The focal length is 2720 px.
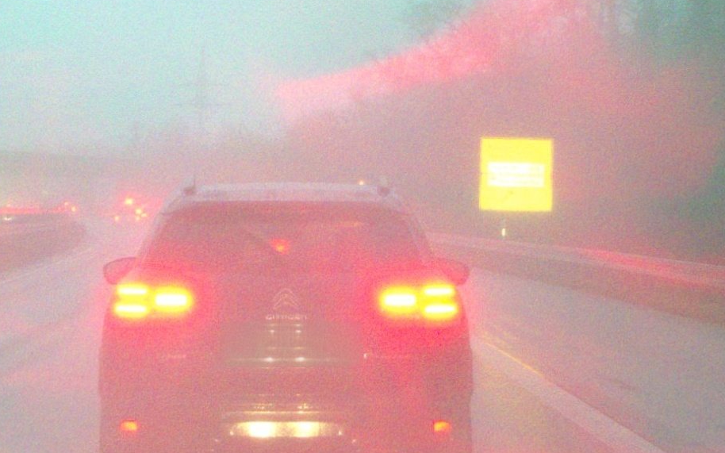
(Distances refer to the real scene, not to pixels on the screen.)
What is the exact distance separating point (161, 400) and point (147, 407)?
68mm

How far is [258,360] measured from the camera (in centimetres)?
1178

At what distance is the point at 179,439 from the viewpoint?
1183 centimetres

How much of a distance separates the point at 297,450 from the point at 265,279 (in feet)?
2.46

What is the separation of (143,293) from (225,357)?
1.55 ft

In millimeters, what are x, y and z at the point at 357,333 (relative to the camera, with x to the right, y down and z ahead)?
(-21, 462, 11826)

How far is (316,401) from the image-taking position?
11803 mm

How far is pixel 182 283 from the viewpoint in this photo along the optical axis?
11879 mm

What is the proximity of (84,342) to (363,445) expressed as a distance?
130 centimetres

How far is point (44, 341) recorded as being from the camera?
1183cm

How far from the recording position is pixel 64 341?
38.7 feet

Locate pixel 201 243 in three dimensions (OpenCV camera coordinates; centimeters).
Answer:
(-70, 8, 1181)

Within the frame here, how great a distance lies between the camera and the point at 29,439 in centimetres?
1186

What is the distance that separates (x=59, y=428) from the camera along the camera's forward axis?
11.7m

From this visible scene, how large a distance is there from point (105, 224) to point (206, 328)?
0.63 metres

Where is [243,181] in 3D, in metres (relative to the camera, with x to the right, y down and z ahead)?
(-0.52, -0.20, 11.79)

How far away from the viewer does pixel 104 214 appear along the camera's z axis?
11851 mm

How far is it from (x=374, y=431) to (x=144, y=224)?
1.34 meters
